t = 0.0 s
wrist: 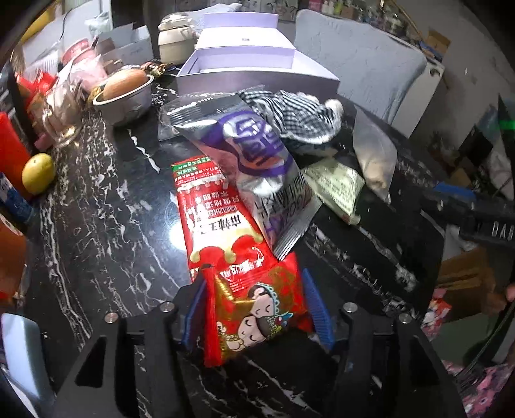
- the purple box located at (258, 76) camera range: 20.0 cm
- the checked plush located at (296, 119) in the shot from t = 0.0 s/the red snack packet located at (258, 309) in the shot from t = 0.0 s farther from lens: The checked plush
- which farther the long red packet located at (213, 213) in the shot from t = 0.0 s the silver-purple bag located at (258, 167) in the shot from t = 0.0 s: The long red packet
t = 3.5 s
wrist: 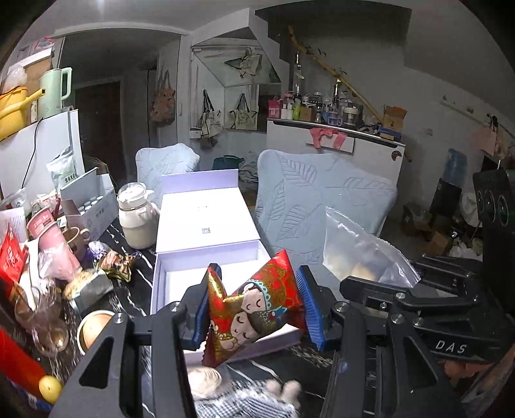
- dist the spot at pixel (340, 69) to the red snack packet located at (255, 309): 207.1 cm
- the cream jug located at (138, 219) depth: 40.5 cm
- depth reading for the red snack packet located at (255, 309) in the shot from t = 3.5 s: 8.6 cm
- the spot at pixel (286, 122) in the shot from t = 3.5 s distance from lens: 154.6 cm
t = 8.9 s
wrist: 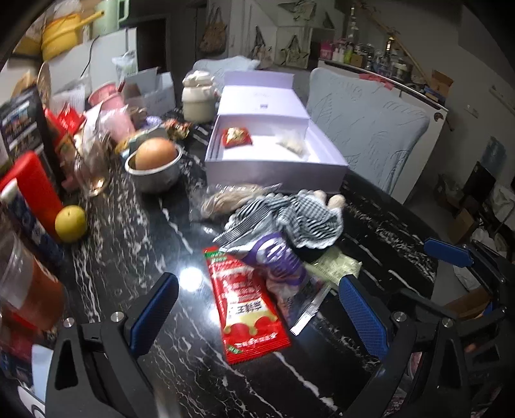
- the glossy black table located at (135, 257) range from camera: 21.2 cm
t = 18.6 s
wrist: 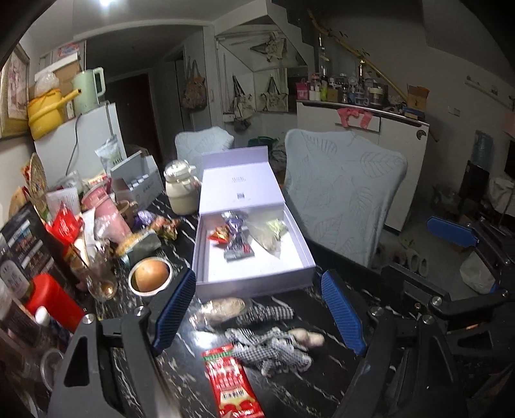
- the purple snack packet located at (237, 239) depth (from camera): 43.2 cm
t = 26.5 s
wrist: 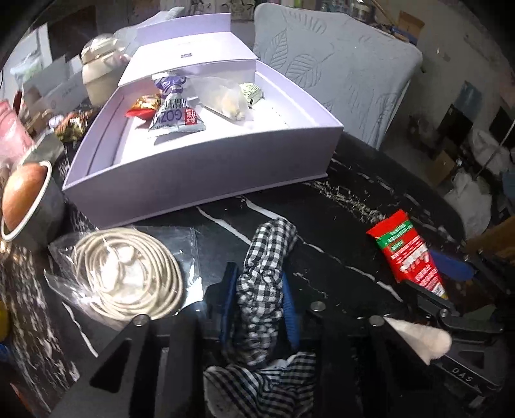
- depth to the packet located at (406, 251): 12.8 cm
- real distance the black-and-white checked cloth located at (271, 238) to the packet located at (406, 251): 11.6 cm
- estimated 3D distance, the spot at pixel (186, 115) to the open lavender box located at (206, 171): 11.5 cm
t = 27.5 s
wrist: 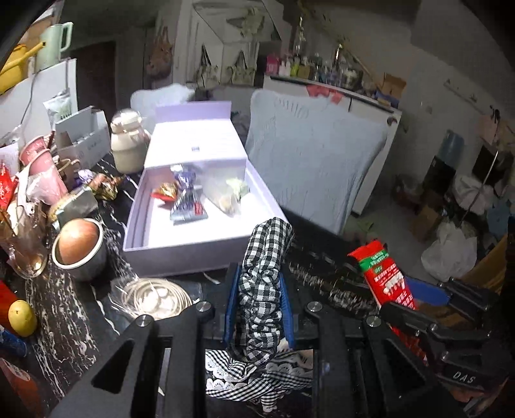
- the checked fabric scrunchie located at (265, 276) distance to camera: 10.4 cm
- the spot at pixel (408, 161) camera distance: 180.5 cm
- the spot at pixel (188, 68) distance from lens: 146.1 cm
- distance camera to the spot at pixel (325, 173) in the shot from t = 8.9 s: 29.0 cm
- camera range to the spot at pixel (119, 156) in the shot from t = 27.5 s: 38.3 cm
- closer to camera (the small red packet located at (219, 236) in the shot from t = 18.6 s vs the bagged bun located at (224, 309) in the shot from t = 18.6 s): The bagged bun
